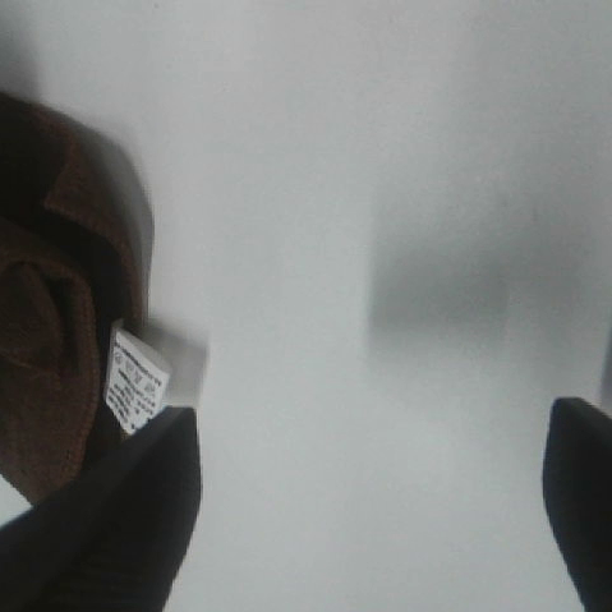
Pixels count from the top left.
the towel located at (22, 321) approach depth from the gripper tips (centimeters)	10.3
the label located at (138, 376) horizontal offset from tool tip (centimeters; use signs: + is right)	-7.0
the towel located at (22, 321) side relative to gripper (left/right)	left
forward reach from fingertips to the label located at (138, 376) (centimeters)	7.7
